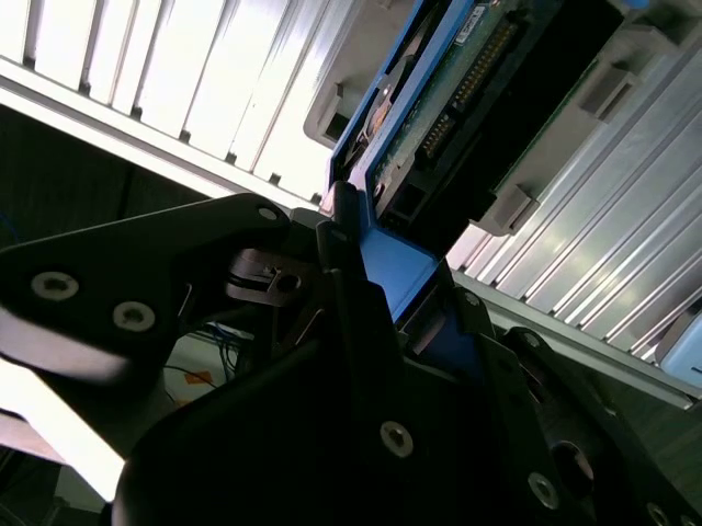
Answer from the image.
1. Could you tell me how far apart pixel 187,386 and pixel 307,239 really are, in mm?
1514mm
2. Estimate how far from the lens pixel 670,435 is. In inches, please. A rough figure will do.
74in
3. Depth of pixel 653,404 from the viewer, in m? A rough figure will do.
1.78m
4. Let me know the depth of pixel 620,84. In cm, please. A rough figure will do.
31cm
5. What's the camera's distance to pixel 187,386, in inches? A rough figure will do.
58in
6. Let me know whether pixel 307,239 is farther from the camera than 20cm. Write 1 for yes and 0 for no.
0
